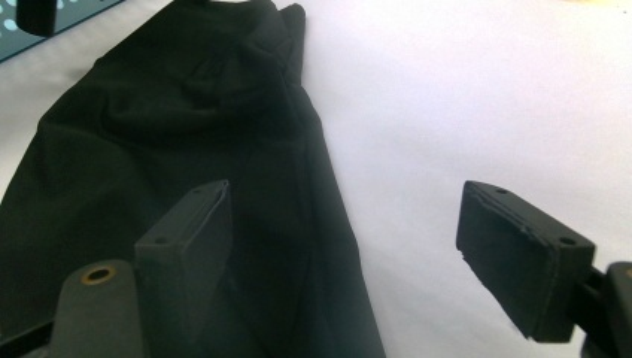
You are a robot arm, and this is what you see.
Input: What is the distance between the camera and the surface at [288, 102]?
[1] 14.6 centimetres
[2] 21.6 centimetres
Output: 2
Input: How far into the scene is the cloth at pixel [185, 142], counting from the camera?
[1] 13.2 centimetres
[2] 8.3 centimetres
[3] 21.0 centimetres
[4] 5.2 centimetres
Output: 3
Input: Does the camera see the surface at [84, 54] at a greater distance than the surface at [345, 328]?
[1] Yes
[2] No
Output: 1
Input: does the surface at [574, 23] exceed 56 centimetres in distance from the camera
[1] Yes
[2] No
Output: 2
Input: Roughly how far is the cloth at pixel [185, 142] from the surface at [574, 23] in the actual scene?
[1] 105.7 centimetres
[2] 14.8 centimetres
[3] 28.5 centimetres
[4] 54.9 centimetres
Output: 3
Input: Next, the distance between the surface at [266, 137] and the surface at [570, 246].
[1] 3.7 centimetres
[2] 7.8 centimetres
[3] 16.6 centimetres
Output: 3
Input: Less than 43 centimetres from the camera: is that where the surface at [266, 137] is?
[1] No
[2] Yes
Output: 2
